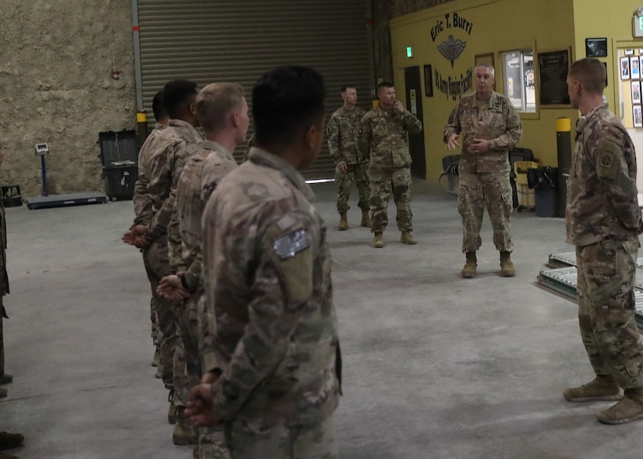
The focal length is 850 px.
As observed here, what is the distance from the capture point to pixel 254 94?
6.72 ft

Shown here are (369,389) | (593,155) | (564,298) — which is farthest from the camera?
(564,298)

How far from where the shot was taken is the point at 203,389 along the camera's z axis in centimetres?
203

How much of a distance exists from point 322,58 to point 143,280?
9166 mm

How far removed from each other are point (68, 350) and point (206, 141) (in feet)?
10.8

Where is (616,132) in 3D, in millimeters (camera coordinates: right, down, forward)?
(1351, -443, 3904)

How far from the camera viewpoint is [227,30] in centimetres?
1584

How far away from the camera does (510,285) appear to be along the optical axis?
6.98 m

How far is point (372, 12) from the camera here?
54.3 feet

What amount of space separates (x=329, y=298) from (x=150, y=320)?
486 cm

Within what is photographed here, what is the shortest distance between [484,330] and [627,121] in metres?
5.97

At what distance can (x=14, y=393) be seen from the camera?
510cm

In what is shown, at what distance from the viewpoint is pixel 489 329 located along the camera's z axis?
5.80 m

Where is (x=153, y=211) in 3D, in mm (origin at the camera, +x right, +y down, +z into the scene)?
(-847, -91, 4305)

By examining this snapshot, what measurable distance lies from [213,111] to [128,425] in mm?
2075

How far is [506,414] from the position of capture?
4.24 m

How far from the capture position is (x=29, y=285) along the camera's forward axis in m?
8.21

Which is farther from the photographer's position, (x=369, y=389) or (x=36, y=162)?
(x=36, y=162)

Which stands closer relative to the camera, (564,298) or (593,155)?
(593,155)

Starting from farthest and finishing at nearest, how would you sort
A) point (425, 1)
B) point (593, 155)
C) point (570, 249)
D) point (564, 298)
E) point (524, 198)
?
point (425, 1)
point (524, 198)
point (570, 249)
point (564, 298)
point (593, 155)

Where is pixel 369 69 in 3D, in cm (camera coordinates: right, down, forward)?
(93, -312, 1664)

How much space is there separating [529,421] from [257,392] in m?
2.50

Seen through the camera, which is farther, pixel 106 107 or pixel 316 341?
pixel 106 107
